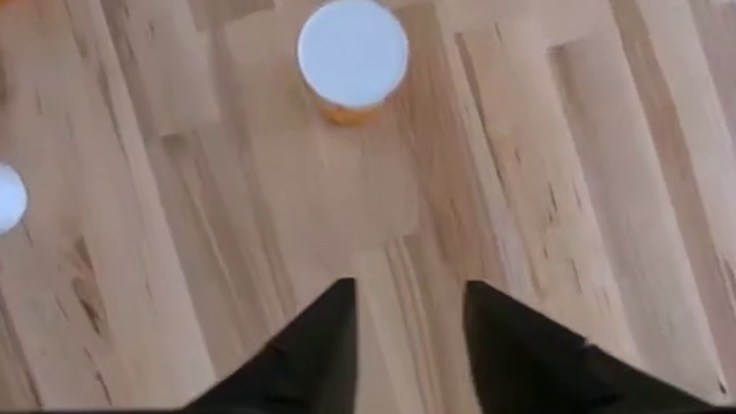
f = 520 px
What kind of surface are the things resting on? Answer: They are on a light brown wooden surface with a visible plank pattern.
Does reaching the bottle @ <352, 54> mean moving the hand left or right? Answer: Left
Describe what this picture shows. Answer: A dark two-fingered gripper is over a wooden surface, with a white-lidded orange container ahead of it and a white round object partly in view at the left edge.
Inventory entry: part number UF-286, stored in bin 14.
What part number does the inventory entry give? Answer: UF-286
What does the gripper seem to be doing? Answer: Possibly reaching for a white-lidded container
